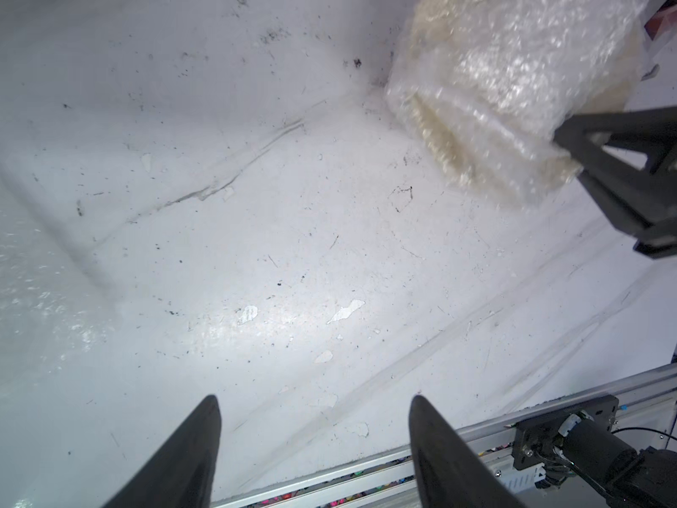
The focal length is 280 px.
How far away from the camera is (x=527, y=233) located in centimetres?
32.4

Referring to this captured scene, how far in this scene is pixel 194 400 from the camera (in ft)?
0.762

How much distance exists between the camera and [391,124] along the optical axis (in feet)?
0.787

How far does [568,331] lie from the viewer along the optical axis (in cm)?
39.3

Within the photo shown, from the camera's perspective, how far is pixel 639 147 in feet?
0.618

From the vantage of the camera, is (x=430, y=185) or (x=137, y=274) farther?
(x=430, y=185)

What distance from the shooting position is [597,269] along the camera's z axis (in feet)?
1.258

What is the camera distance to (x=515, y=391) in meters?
0.382

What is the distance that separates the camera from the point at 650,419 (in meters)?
0.551

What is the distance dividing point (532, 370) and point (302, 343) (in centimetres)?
31.6

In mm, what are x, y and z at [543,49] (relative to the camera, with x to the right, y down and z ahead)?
(109, -103, 158)

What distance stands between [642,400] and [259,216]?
2.329 feet

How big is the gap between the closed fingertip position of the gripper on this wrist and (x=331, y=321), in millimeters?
166

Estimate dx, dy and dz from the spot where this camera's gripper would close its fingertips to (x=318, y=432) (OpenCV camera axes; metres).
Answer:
(-0.015, 0.117, 0.189)

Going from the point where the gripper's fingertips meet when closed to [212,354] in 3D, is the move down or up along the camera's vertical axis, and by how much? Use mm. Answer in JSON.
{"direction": "down", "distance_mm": 28}

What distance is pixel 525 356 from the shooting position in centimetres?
37.4

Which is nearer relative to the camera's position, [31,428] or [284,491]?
[31,428]

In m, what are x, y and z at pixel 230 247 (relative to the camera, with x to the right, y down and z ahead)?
(-0.084, -0.005, 0.216)

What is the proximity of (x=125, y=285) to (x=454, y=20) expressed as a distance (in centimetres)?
25.9

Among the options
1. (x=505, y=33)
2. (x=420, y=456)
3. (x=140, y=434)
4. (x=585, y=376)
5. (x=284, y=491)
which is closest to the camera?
(x=420, y=456)

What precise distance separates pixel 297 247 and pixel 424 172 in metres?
0.131

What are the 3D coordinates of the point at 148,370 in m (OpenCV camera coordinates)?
(-0.149, 0.085, 0.214)

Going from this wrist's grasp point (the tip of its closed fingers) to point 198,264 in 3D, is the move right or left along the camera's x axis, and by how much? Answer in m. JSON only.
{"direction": "left", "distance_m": 0.101}

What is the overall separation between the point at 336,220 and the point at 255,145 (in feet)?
0.277

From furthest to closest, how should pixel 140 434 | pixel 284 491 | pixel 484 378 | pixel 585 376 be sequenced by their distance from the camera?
pixel 585 376 → pixel 484 378 → pixel 284 491 → pixel 140 434

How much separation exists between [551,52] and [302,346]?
0.828 feet
